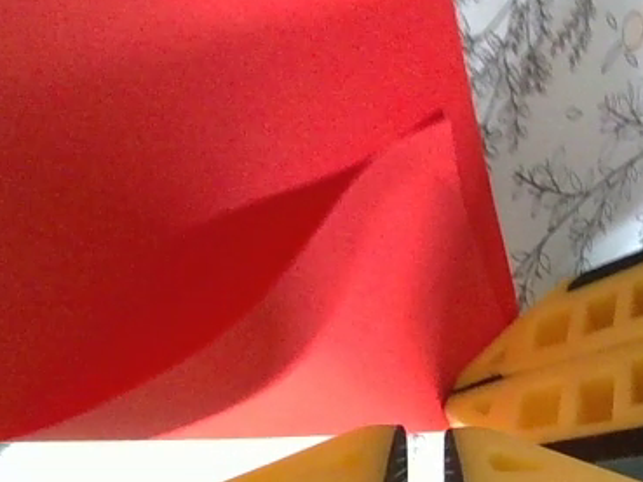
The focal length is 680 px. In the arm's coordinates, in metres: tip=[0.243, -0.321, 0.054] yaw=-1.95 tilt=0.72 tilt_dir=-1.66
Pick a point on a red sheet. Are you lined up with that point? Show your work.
Red sheet: pixel (169, 185)
Going straight down, the gripper lands at: (297, 365)
Gap right in the image ≈ -0.019 m
Gap up in the image ≈ 0.036 m
Image right, in the arm's axes = (cos(yaw), sin(yaw)) = (cos(-1.95), sin(-1.95)) = (-0.370, -0.929)
Image up, in the arm's axes = (-sin(yaw), cos(yaw)) = (0.929, -0.370)
Move = gap right × image right + gap up × image up = -0.019 × (-0.370, -0.929) + 0.036 × (0.929, -0.370) = (0.040, 0.004) m
Target = tip + move = (0.243, -0.321) + (0.040, 0.004) = (0.283, -0.317) m
Distance to move = √(0.040² + 0.004²) = 0.040 m
Lined up (within 0.02 m)? 0.040 ≥ 0.02, so no
